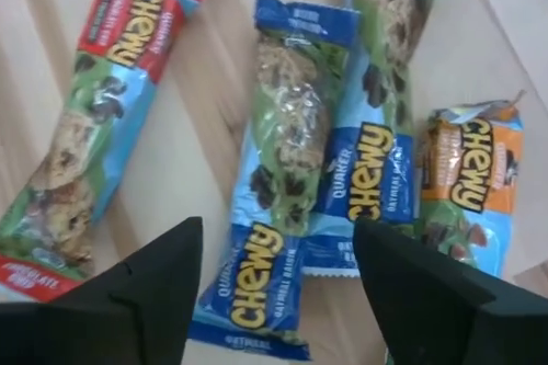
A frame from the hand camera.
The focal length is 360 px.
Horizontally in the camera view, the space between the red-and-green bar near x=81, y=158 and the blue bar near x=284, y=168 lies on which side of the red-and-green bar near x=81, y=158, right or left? right
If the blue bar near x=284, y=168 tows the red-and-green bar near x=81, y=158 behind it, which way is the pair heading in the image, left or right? right
